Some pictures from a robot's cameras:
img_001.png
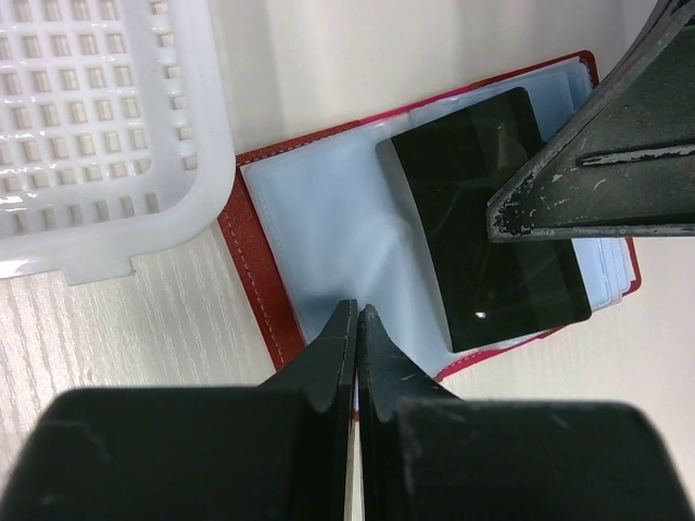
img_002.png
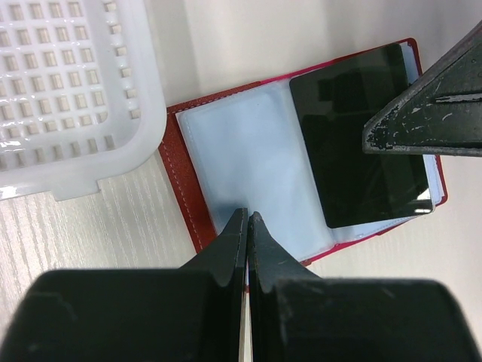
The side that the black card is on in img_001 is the right.
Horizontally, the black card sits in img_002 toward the right.
